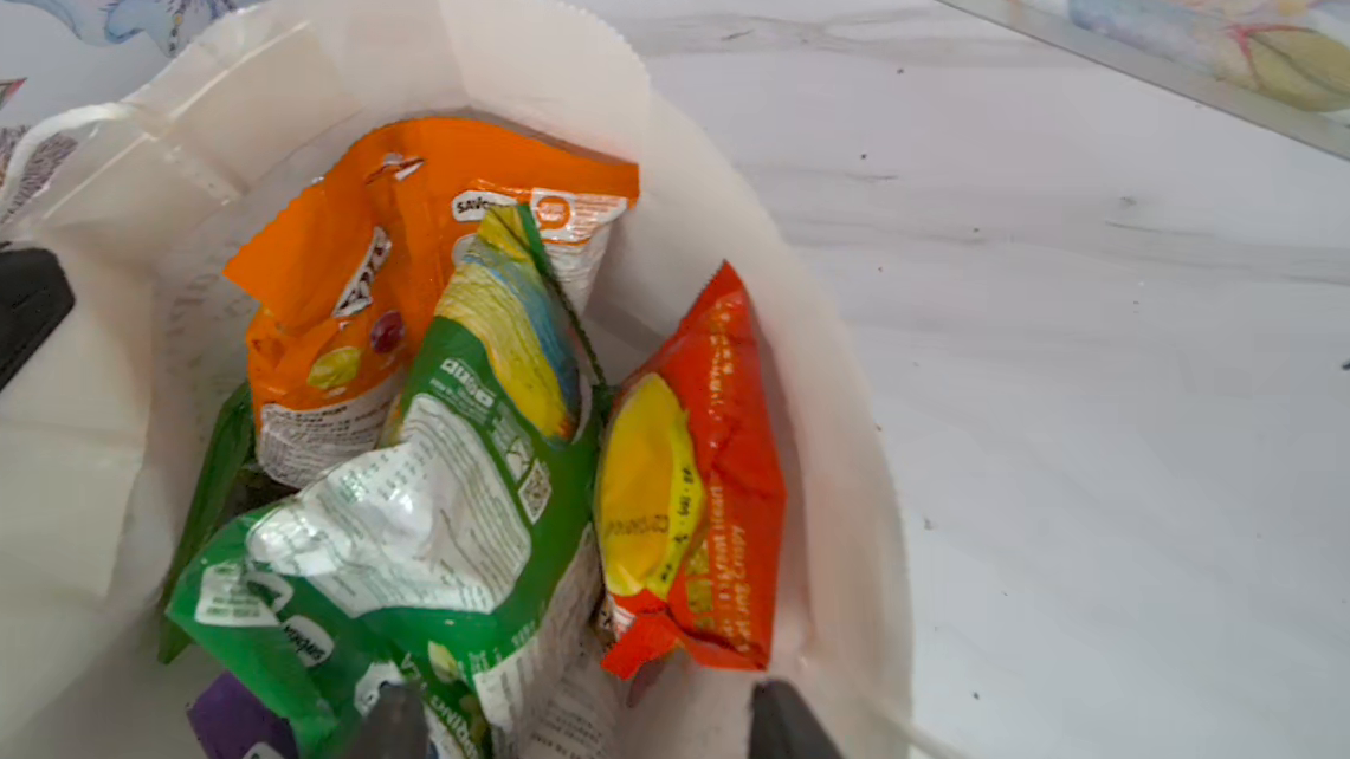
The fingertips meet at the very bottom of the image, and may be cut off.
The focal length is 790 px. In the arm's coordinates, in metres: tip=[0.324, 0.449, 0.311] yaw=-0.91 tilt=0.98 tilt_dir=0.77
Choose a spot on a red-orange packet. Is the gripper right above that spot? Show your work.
Red-orange packet: at (691, 499)
Spot straight below the gripper: (687, 753)
Gap right in the image ≈ 0.012 m
Gap up in the image ≈ 0.049 m
Image right, in the arm's axes = (cos(yaw), sin(yaw)) = (cos(-0.91), sin(-0.91)) = (0.614, -0.790)
Image up, in the arm's axes = (-sin(yaw), cos(yaw)) = (0.790, 0.614)
Move = gap right × image right + gap up × image up = 0.012 × (0.614, -0.790) + 0.049 × (0.790, 0.614) = (0.046, 0.021) m
Target = tip + move = (0.324, 0.449) + (0.046, 0.021) = (0.370, 0.470) m
Distance to move = √(0.046² + 0.021²) = 0.051 m
Lined up (within 0.02 m)? 0.051 ≥ 0.02, so no
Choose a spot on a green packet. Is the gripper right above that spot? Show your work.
Green packet: at (422, 572)
Spot straight below the gripper: (687, 753)
Gap right in the image ≈ -0.049 m
Gap up in the image ≈ 0.031 m
Image right, in the arm's axes = (cos(yaw), sin(yaw)) = (cos(-0.91), sin(-0.91)) = (0.614, -0.790)
Image up, in the arm's axes = (-sin(yaw), cos(yaw)) = (0.790, 0.614)
Move = gap right × image right + gap up × image up = -0.049 × (0.614, -0.790) + 0.031 × (0.790, 0.614) = (-0.006, 0.058) m
Target = tip + move = (0.324, 0.449) + (-0.006, 0.058) = (0.318, 0.507) m
Distance to move = √((-0.006)² + 0.058²) = 0.058 m
Lined up (within 0.02 m)? 0.058 ≥ 0.02, so no
